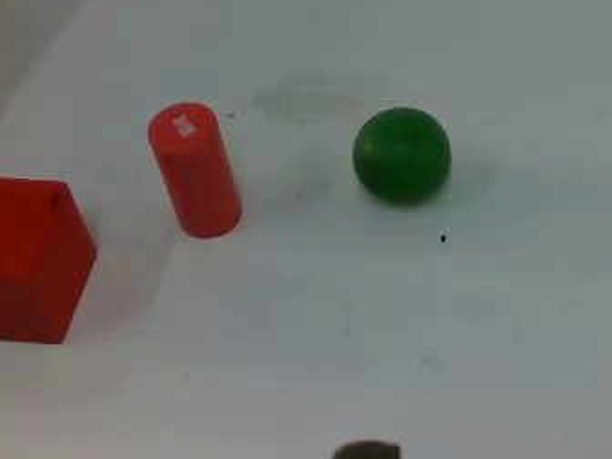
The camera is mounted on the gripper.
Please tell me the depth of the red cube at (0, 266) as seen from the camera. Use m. approx. 0.426 m
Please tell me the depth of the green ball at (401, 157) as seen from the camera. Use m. approx. 0.484 m
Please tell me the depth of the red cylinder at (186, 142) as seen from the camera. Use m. approx. 0.456 m
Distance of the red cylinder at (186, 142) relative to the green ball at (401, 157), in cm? approx. 9.1 cm
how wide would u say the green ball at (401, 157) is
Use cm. approx. 4.3 cm
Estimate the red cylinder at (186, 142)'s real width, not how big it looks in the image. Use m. approx. 0.028 m
